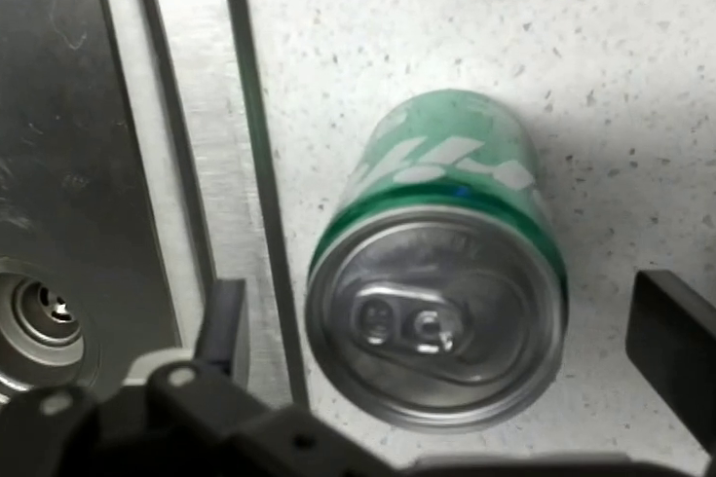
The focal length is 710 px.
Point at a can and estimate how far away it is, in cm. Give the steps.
Location: (435, 311)
Edges: (315, 248), (565, 271)
Size in pixels = sqrt((565 - 315)**2 + (271 - 248)**2) = 251 px
True size ~ 5.1 cm
Depth = focal length * true size / size in pixels = 710 * 5.1 / 251 = 14.4 cm
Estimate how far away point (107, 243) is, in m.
0.43
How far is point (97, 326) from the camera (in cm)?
46.0
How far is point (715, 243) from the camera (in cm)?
23.3
